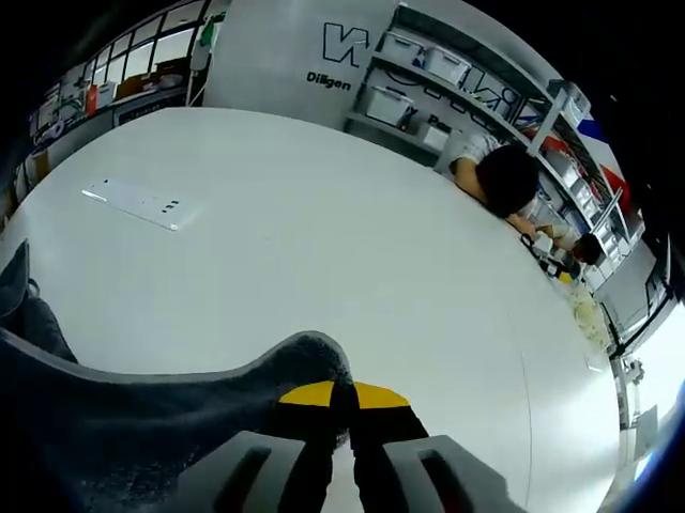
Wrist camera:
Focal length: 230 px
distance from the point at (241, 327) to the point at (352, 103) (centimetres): 191.4
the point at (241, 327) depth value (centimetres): 15.4
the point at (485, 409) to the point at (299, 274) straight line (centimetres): 23.0
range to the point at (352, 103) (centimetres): 142.6
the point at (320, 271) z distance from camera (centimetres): 21.3
